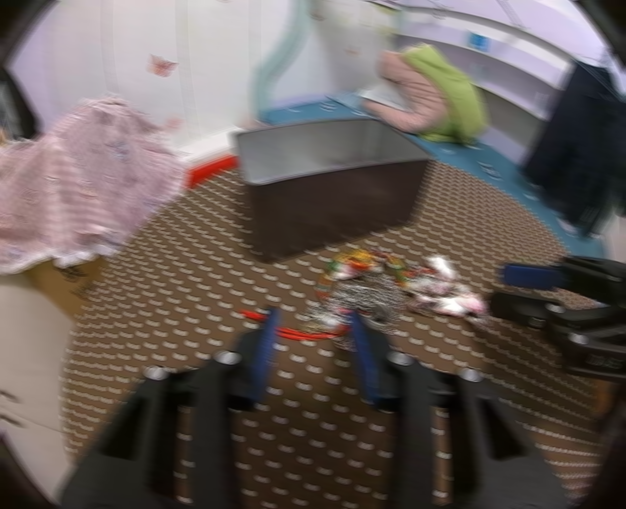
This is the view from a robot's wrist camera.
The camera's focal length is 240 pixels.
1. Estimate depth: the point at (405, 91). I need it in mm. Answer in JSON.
{"answer_mm": 1006}
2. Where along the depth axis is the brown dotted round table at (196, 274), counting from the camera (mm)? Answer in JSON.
{"answer_mm": 166}
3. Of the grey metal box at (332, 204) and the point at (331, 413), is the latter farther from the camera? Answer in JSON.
{"answer": false}
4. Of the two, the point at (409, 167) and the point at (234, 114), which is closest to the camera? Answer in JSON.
{"answer": "point at (409, 167)"}
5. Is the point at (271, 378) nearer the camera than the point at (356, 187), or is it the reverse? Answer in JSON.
{"answer": "point at (271, 378)"}
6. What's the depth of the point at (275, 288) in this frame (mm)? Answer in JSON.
{"answer_mm": 160}
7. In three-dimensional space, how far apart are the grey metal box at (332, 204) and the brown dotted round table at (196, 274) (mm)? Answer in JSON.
{"answer_mm": 112}
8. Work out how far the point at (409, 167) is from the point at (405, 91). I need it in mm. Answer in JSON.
{"answer_mm": 1247}
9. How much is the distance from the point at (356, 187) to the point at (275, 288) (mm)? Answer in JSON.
{"answer_mm": 86}
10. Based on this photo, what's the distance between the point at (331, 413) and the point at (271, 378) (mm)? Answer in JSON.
{"answer_mm": 39}
